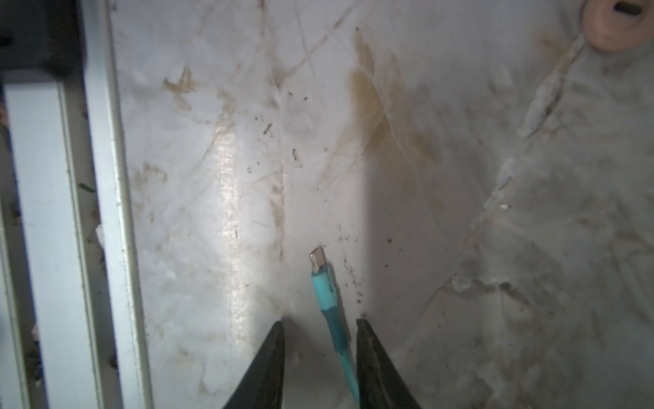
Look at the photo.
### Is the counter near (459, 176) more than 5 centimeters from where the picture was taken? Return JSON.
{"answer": true}

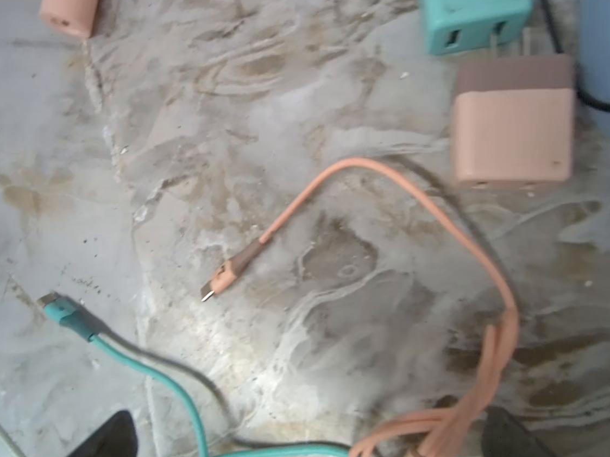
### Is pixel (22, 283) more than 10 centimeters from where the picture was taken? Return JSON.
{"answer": true}

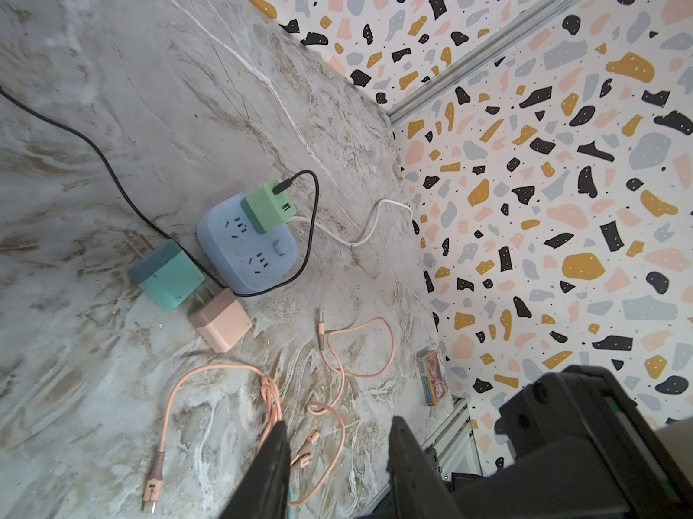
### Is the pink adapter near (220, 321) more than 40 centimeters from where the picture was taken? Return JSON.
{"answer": false}

